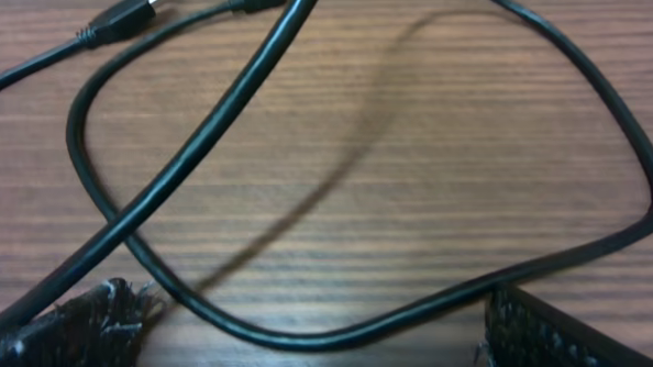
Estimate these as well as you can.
Q1. Looking at this frame, how far are the fingertips from the small plug connector at pixel (122,21), in m?
A1. 0.152 meters

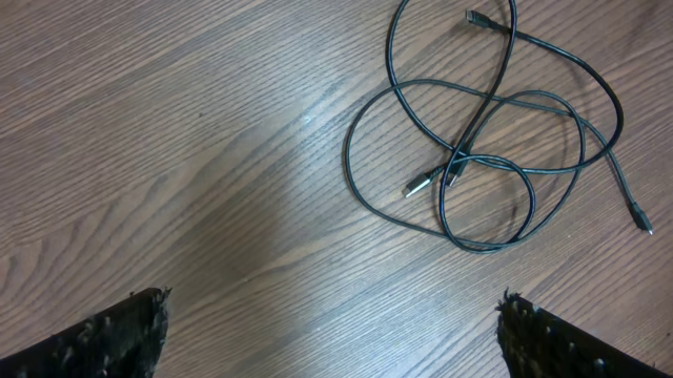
Q2. Looking at this frame, how far are the fingertips from the small plug connector at pixel (638,215), in m?
A2. 0.429 meters

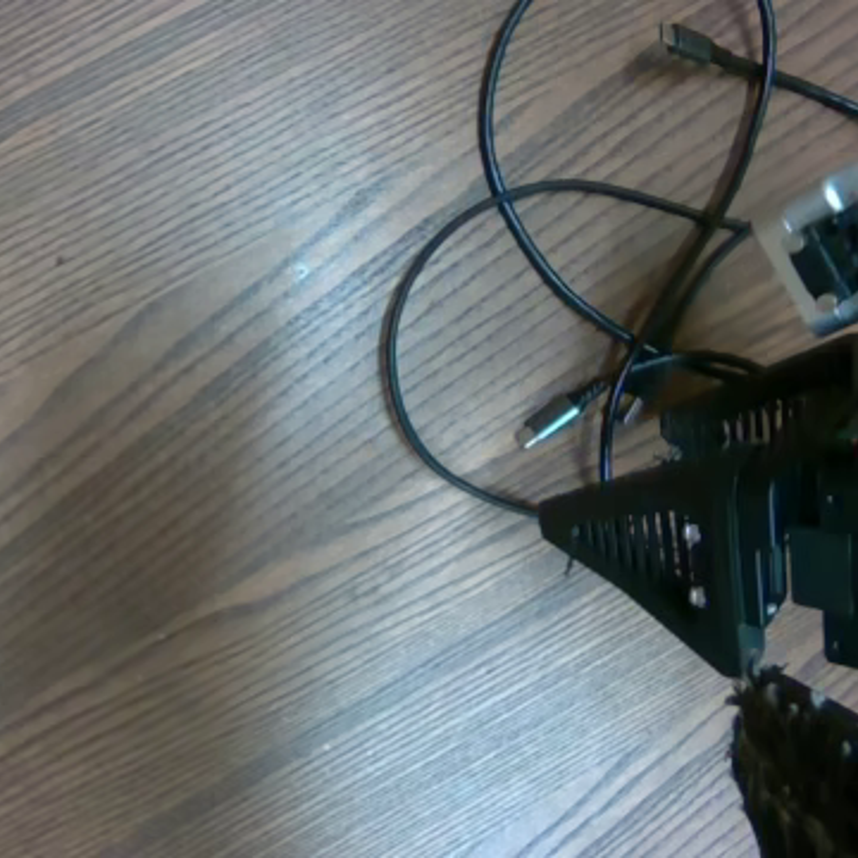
Q3. Looking at this frame, how far are the fingertips from the small plug connector at pixel (687,44), in m?
A3. 0.334 meters

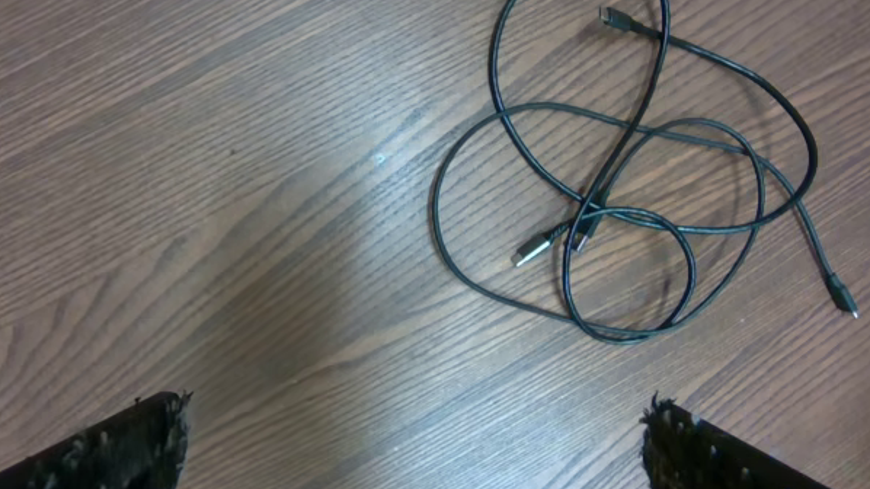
Q4. Looking at this frame, how far are the fingertips from the small plug connector at pixel (835,285), in m?
A4. 0.426 meters

